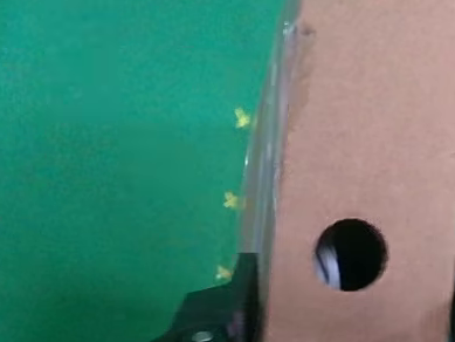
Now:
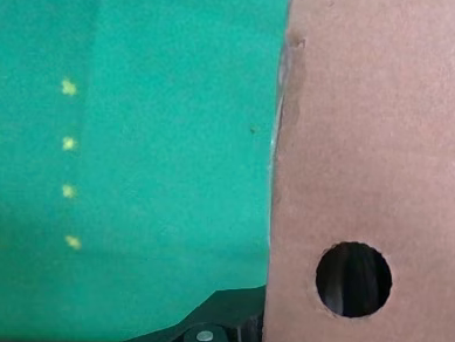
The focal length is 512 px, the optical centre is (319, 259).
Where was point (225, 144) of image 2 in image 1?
out of view
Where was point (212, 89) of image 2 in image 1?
out of view
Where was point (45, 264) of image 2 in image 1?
out of view
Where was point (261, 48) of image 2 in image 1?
out of view
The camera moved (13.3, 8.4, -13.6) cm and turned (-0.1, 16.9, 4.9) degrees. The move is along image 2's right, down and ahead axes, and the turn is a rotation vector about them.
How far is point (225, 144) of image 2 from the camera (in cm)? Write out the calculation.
Match in image 1: out of view, so can't triangulate
Depth ≈ 55.4 cm
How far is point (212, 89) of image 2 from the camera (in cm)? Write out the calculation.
Match in image 1: out of view, so can't triangulate
Depth ≈ 54.8 cm
